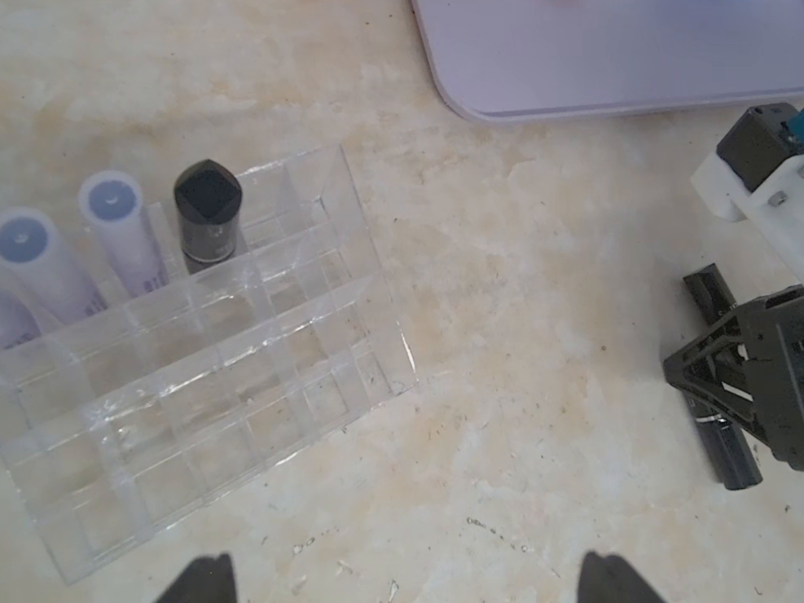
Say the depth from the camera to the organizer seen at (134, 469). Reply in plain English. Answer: The organizer lies at roughly 0.23 metres from the camera.
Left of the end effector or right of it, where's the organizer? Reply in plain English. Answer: With the gripper as reference, the organizer sits to the left.
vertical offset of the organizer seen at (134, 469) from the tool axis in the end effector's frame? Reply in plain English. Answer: In the gripper's own frame, the vertical correction needed to align with the organizer seen at (134, 469) is 0.09 metres down.
